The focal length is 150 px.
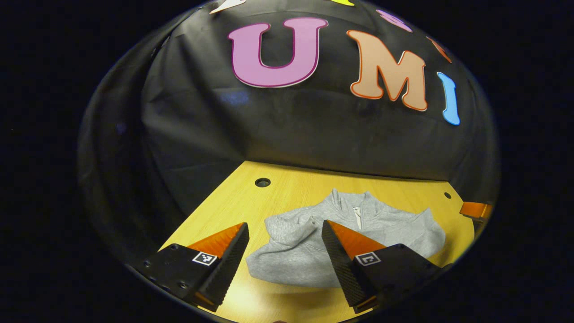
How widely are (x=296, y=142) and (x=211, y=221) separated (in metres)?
0.35

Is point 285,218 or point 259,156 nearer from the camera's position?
point 285,218

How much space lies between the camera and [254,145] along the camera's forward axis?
473 millimetres

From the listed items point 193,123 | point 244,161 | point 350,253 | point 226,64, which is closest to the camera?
point 350,253

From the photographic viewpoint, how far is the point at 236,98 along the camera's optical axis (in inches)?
14.36

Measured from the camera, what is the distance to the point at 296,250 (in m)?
0.23

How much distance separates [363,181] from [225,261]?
0.54 m

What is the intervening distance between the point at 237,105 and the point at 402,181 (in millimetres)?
740

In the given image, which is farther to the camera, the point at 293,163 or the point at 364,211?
the point at 293,163

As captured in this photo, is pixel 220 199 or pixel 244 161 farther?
pixel 244 161

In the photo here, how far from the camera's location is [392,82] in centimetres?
26.9

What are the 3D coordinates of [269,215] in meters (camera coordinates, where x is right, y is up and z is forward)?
(-0.043, -0.147, 0.340)

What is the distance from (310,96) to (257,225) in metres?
0.39

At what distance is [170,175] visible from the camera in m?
0.48

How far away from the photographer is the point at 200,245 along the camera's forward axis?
0.08 m

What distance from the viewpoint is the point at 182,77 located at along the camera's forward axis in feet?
1.01

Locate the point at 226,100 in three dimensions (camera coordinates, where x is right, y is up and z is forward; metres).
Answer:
(-0.184, 0.218, 0.370)

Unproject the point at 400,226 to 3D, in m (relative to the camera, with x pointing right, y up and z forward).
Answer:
(0.316, -0.198, 0.269)

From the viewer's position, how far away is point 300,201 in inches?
15.53

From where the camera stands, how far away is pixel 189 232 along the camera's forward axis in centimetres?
25.2

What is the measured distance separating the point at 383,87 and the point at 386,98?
0.04m

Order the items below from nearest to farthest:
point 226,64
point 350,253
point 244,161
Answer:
point 350,253 < point 226,64 < point 244,161

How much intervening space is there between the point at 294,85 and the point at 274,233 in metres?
0.41
